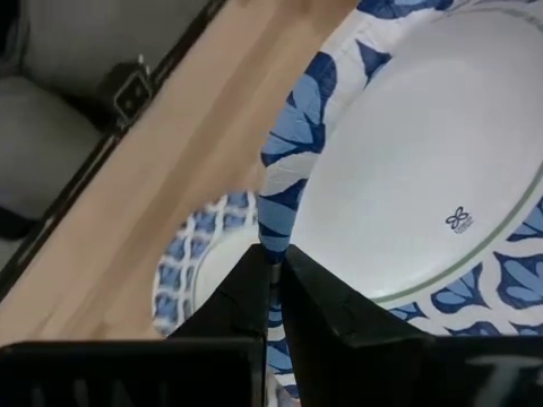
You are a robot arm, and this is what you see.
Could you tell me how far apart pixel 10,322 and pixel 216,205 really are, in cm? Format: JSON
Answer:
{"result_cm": 23.8}
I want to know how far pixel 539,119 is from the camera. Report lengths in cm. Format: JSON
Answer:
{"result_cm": 15.4}
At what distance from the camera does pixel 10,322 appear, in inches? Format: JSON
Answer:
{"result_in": 13.5}
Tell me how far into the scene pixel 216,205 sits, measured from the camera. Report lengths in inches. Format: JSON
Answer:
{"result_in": 13.1}
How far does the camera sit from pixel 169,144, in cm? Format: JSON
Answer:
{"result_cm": 39.9}
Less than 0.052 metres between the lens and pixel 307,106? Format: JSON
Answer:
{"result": false}
